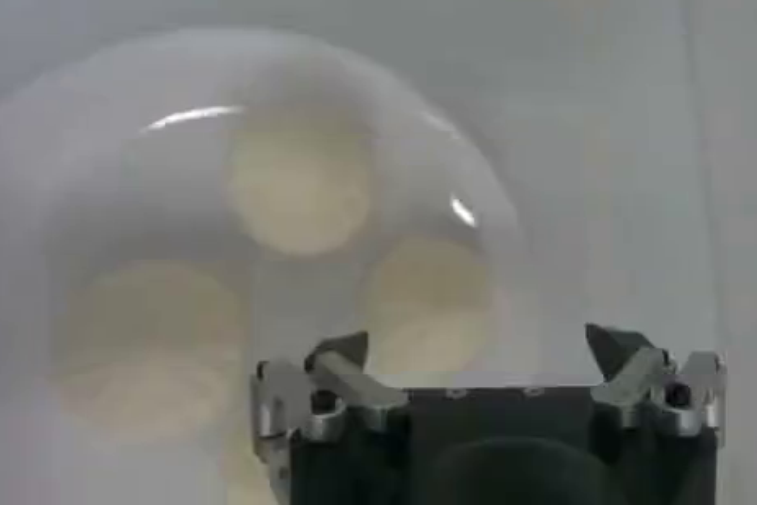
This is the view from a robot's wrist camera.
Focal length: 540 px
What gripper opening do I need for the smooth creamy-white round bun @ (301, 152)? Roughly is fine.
To fit around the smooth creamy-white round bun @ (301, 152), the fingers should spread 8 centimetres.
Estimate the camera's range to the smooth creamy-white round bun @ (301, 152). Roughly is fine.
Judging by eye, the smooth creamy-white round bun @ (301, 152) is 30 centimetres from the camera.
